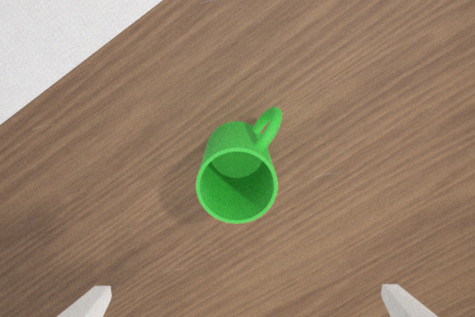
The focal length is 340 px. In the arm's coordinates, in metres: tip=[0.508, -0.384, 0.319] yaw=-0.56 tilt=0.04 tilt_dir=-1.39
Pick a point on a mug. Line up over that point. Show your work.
Mug: at (239, 173)
Spot straight below the gripper: (238, 111)
Gap right in the picture ≈ 0.000 m
Gap up in the picture ≈ -0.072 m
Picture right, in the arm's axes = (cos(yaw), sin(yaw)) = (cos(-0.56), sin(-0.56)) = (0.847, -0.531)
Picture up, in the arm's axes = (-sin(yaw), cos(yaw)) = (0.531, 0.847)
Move = gap right × picture right + gap up × picture up = 0.000 × (0.847, -0.531) + (-0.072) × (0.531, 0.847) = (-0.038, -0.061) m
Goal = tip + move = (0.508, -0.384) + (-0.038, -0.061) = (0.470, -0.445) m
Distance to move = √((-0.038)² + (-0.061)²) = 0.072 m
Lined up already (within 0.02 m)? 0.072 ≥ 0.02, so no
